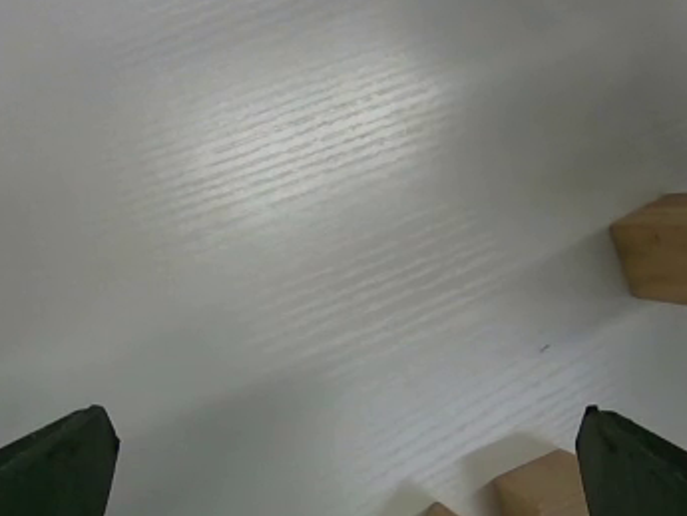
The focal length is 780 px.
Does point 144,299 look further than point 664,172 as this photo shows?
No

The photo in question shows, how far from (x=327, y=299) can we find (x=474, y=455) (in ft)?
0.255

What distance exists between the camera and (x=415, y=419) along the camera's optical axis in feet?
0.853

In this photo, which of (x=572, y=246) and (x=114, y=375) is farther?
(x=572, y=246)

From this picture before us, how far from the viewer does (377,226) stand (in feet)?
0.829

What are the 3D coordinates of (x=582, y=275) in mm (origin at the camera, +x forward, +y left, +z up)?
(277, -86, -7)

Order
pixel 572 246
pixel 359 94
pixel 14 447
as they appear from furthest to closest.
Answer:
pixel 572 246, pixel 359 94, pixel 14 447

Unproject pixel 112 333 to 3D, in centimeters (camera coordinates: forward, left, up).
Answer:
(23.0, 6.7, -2.2)

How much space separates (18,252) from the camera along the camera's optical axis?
0.727 feet

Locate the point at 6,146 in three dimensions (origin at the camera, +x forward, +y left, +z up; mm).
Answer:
(220, 92, 30)

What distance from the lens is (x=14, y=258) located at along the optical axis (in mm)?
221

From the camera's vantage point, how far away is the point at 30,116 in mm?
221

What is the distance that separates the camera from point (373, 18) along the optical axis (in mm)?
249

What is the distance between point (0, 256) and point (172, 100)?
65 millimetres

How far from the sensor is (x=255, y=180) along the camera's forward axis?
0.240 m

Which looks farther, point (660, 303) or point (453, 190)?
point (660, 303)

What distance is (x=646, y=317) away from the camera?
28.6 centimetres

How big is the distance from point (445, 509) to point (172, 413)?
3.82 inches

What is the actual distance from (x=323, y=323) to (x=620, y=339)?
0.114 m

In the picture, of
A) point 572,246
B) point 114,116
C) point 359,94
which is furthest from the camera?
point 572,246

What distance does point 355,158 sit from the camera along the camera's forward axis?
25.0 cm

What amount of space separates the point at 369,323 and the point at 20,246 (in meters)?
0.106

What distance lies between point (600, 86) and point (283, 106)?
0.114 m
